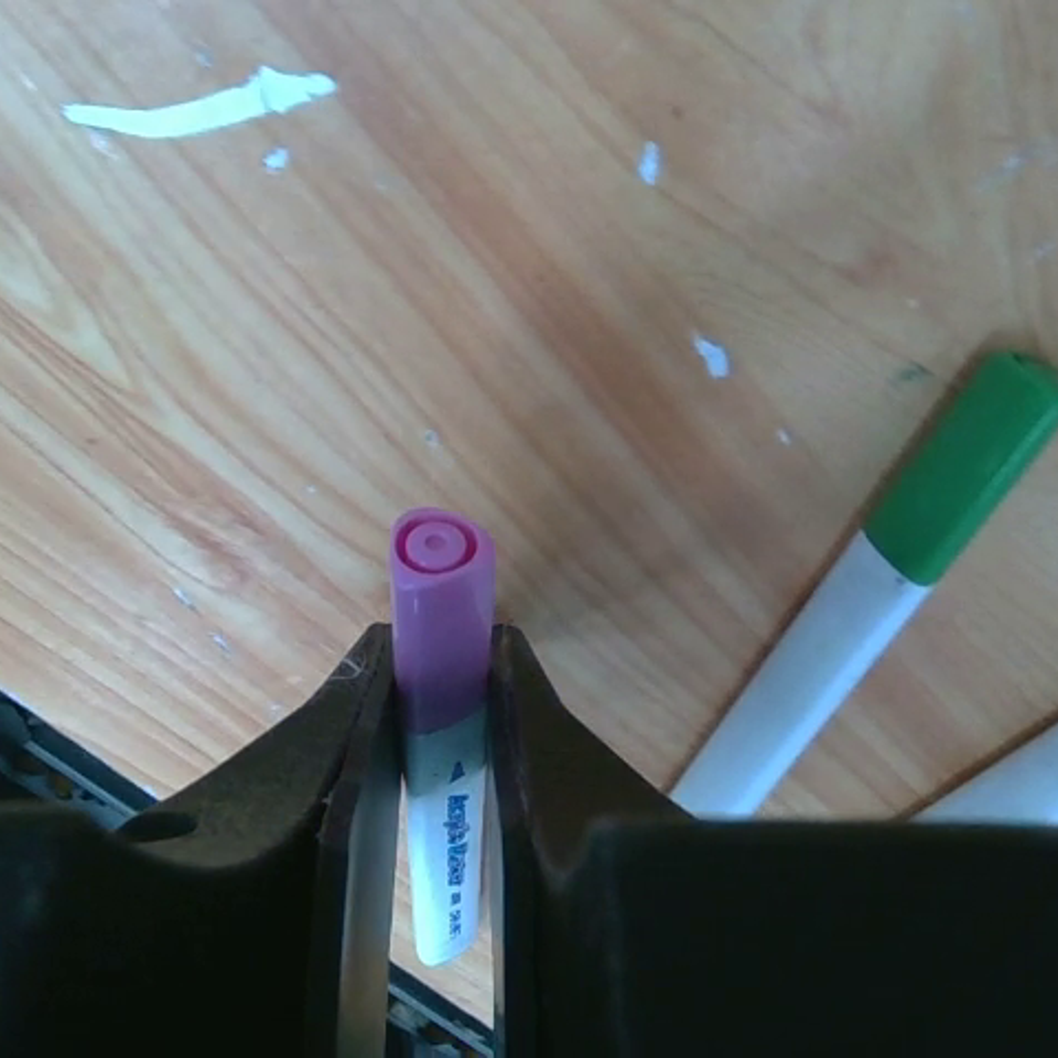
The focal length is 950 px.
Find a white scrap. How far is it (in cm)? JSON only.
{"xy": [272, 93], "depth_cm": 11.2}
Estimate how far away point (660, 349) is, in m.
0.125
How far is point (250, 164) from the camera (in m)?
0.117
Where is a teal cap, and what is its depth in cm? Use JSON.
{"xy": [1019, 397], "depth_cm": 11.5}
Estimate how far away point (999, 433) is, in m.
0.117
